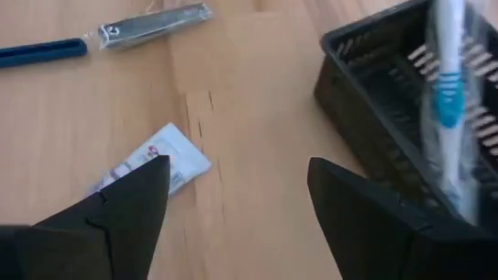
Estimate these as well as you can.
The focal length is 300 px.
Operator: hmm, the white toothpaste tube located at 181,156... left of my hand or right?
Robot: Left.
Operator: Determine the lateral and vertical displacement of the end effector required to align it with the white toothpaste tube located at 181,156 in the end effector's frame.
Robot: Left: 3.1 cm and down: 2.7 cm.
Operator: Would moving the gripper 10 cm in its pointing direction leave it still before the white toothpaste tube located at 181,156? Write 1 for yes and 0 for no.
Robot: 0
